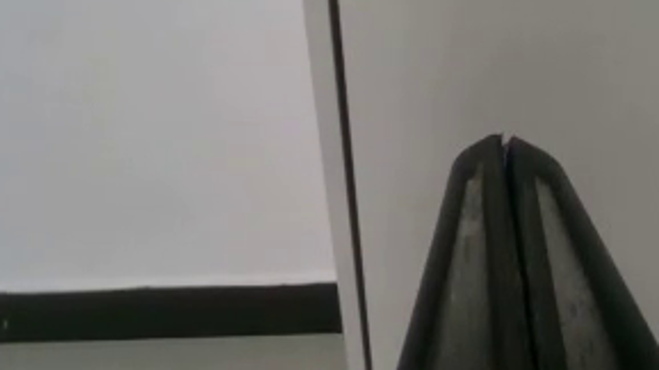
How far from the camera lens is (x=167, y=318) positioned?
739 mm

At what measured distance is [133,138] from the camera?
624 millimetres

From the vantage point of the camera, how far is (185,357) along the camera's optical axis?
74.3 centimetres

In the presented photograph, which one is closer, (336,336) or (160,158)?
(160,158)

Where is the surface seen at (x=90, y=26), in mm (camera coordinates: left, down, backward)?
(167, -113, -567)

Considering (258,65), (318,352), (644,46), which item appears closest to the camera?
(644,46)

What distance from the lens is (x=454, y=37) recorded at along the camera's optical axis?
25.8 centimetres

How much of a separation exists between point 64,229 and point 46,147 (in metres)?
0.09

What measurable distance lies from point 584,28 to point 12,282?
0.63 meters

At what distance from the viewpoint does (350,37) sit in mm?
260

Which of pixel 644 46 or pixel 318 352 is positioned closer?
pixel 644 46

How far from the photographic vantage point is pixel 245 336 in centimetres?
74.9

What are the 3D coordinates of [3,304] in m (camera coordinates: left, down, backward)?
(0.297, 0.111, -0.745)

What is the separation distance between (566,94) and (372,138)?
7.5cm

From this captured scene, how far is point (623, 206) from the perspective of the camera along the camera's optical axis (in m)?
0.31

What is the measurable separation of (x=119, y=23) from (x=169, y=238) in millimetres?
205

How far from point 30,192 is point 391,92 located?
479 millimetres

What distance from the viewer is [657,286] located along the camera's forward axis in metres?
0.34

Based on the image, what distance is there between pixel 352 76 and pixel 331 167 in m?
0.04

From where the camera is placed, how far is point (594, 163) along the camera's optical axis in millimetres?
291

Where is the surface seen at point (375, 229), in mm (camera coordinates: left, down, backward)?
(-20, 19, -315)

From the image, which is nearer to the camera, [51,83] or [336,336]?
[51,83]

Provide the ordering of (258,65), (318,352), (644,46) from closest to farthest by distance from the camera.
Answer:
(644,46) → (258,65) → (318,352)
